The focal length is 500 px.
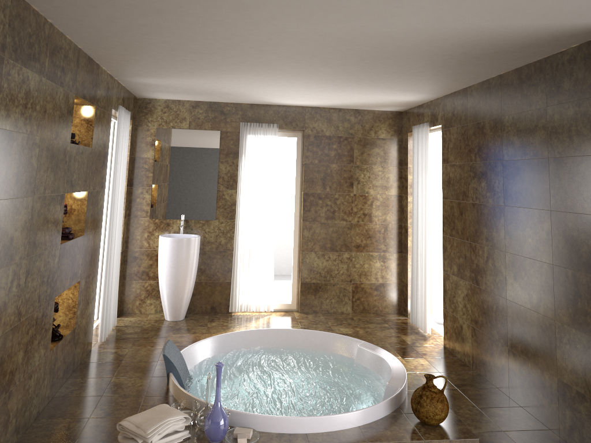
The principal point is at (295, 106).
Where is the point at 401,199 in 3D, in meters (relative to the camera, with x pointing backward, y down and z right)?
(-6.31, 1.17, 1.34)

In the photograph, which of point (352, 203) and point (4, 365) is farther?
point (352, 203)

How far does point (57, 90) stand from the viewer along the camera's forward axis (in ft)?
10.8

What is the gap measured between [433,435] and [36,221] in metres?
2.69

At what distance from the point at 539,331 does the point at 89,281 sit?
3.59 m

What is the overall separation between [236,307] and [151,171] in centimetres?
189

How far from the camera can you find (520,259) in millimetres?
3716

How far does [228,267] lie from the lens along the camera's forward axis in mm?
5917

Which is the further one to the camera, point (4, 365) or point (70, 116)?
point (70, 116)

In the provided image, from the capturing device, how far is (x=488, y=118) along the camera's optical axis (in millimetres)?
4291

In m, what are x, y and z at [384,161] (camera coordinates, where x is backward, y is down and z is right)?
(-6.34, 0.70, 1.13)

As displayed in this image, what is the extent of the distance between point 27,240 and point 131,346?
221 cm

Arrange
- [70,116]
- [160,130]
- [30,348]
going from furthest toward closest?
[160,130]
[70,116]
[30,348]

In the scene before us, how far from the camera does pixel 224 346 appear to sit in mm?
4322

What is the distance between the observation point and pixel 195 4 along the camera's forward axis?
2.70 metres

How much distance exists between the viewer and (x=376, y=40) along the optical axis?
3262 mm

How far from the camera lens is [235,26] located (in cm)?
308

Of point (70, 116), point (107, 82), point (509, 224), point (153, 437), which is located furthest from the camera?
point (107, 82)

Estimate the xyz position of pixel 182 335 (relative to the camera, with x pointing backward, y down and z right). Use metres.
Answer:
(-4.60, 2.11, -1.04)

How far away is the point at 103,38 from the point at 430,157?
417 centimetres

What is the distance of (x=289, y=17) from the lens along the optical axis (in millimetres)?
2866

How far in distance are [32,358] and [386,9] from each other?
3.01 m

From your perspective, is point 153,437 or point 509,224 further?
point 509,224
